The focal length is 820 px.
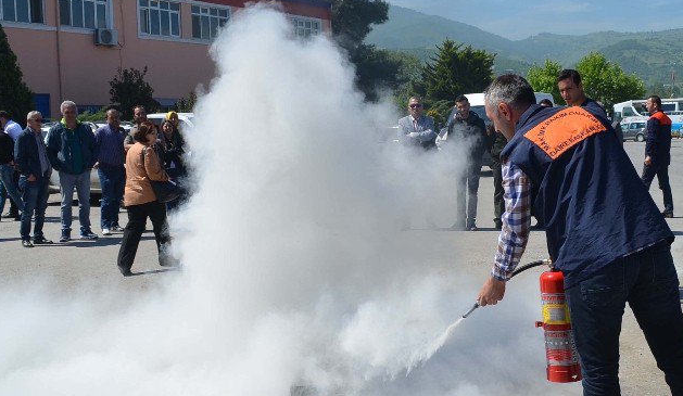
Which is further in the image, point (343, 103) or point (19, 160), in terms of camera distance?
point (19, 160)

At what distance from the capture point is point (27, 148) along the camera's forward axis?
12.4 meters

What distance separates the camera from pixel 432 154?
10551 millimetres

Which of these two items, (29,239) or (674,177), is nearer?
(29,239)

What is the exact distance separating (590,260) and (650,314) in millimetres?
448

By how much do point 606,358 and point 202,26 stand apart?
35.8 metres

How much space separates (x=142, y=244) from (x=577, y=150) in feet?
30.9

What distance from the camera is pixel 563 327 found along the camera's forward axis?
12.7 ft

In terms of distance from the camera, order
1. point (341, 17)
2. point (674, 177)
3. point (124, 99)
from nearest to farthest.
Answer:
1. point (674, 177)
2. point (124, 99)
3. point (341, 17)

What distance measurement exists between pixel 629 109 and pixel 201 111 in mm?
71741

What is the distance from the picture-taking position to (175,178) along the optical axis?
11.1 metres

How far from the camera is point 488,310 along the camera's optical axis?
6.29 m

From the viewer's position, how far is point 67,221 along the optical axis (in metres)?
12.7

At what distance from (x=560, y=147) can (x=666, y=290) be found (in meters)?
0.83

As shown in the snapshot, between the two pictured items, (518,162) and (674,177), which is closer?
(518,162)

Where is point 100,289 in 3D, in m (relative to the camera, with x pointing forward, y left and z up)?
(8.67, 2.47, -0.94)

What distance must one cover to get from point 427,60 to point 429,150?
46.0 meters

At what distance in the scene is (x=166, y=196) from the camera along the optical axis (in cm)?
977

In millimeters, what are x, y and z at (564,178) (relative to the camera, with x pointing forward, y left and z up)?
(3731, -1030, 90)

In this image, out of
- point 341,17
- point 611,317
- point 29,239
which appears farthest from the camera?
point 341,17

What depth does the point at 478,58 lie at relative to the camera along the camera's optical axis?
178 feet

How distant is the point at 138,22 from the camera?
34.6 m

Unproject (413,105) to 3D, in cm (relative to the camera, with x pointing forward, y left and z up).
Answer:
(1201, -106, 136)
